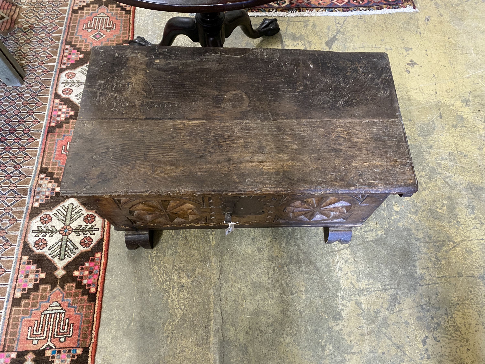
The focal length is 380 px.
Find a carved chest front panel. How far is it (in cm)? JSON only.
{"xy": [240, 214], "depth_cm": 114.1}
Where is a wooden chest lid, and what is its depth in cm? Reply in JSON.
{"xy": [237, 124], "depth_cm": 103.9}
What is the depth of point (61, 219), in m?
1.335
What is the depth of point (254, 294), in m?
1.255
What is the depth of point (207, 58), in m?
1.131
